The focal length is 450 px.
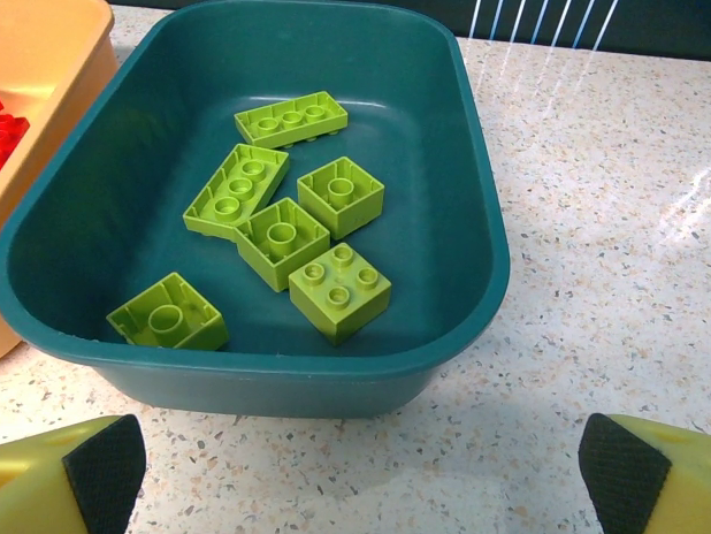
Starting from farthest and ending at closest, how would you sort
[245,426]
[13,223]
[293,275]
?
[293,275], [245,426], [13,223]

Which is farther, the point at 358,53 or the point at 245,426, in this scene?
the point at 358,53

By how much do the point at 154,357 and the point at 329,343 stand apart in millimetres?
87

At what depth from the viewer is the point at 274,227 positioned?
0.205 m

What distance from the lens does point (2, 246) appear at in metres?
0.137

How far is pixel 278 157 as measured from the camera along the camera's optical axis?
25.2cm

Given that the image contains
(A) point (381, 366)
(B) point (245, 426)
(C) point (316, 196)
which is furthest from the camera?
(C) point (316, 196)

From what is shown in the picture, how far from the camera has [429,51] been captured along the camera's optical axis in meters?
0.265

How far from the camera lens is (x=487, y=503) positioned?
0.158m

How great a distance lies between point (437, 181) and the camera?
0.237 metres

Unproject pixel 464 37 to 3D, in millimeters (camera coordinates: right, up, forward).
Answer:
(97, 205, 401)

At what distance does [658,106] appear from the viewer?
340 millimetres

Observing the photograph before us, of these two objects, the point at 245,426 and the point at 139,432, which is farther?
the point at 245,426

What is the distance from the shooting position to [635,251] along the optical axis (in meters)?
0.241

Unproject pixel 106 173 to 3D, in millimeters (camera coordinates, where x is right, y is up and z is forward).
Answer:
(-106, 40, 191)

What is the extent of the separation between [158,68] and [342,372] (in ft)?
0.669

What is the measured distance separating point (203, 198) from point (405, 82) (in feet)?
0.494

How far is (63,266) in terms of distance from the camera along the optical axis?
16.2 centimetres

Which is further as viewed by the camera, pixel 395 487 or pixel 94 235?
pixel 94 235

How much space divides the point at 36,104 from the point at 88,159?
170 millimetres

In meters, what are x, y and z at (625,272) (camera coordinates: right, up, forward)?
(0.139, -0.003, 0.231)

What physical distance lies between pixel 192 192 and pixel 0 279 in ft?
0.418
